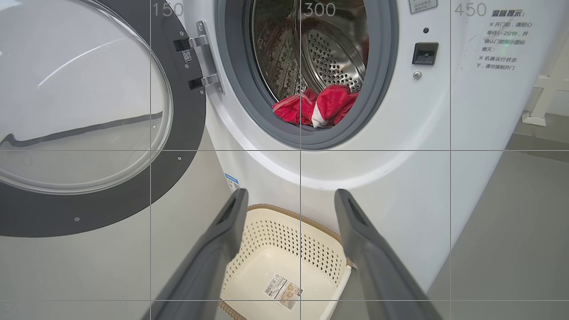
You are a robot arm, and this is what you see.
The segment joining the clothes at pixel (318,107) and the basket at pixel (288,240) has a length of 347 mm.
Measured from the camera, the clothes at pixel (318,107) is 445 mm away.
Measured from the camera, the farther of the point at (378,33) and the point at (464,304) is the point at (464,304).
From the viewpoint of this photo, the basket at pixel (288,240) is 587 mm away.
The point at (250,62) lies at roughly 494 mm from the camera.
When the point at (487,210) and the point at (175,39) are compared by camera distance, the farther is the point at (487,210).
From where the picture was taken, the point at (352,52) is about 641 mm away.
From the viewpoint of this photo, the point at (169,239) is 718 mm away.
